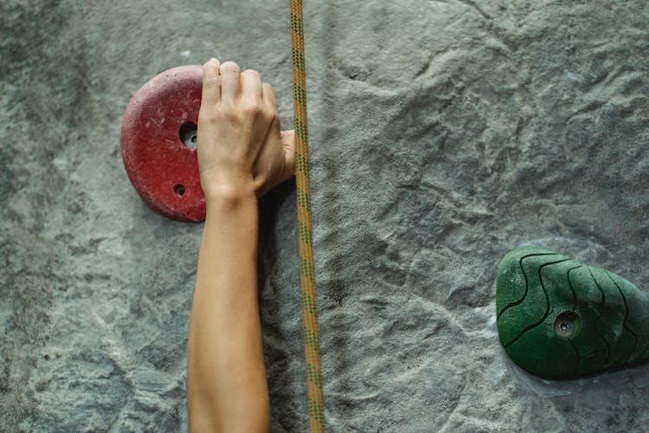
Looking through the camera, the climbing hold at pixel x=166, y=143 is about 1.26 meters away.
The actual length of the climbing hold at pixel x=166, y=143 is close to 0.17 meters.
